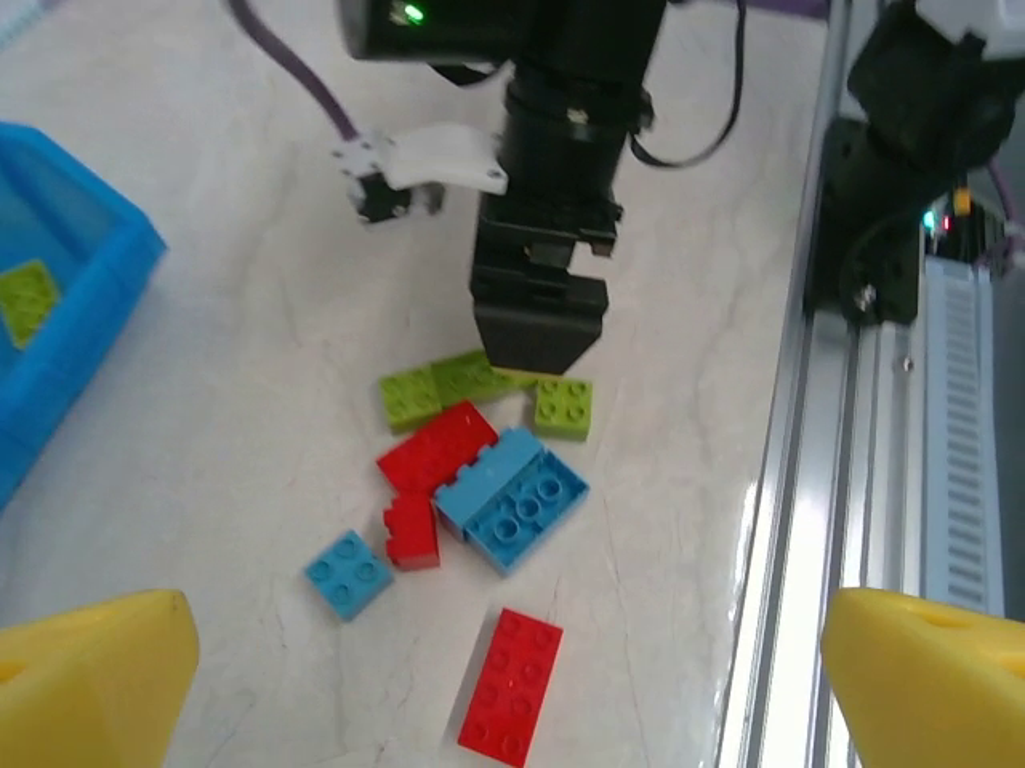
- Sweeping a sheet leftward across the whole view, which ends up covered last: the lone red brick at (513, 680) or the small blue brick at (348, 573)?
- the small blue brick
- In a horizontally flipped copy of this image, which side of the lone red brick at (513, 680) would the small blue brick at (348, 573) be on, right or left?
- right
